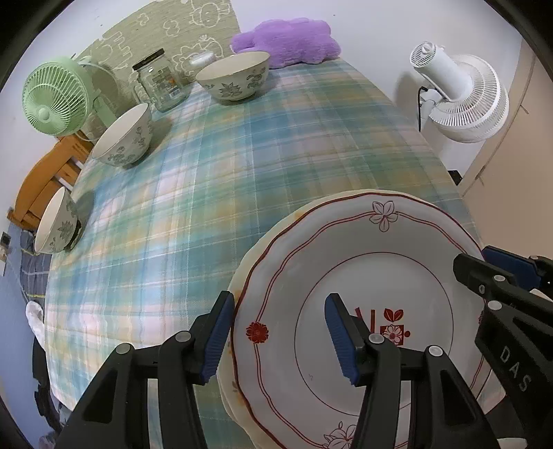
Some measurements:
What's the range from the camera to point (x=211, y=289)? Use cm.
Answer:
17.4 cm
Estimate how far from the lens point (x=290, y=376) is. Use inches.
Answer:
4.1 in
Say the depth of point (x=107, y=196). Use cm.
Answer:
26.6 cm
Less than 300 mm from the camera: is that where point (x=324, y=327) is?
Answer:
yes
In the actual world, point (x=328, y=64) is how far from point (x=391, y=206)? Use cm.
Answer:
40.5 cm
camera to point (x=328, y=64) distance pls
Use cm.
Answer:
32.1 cm
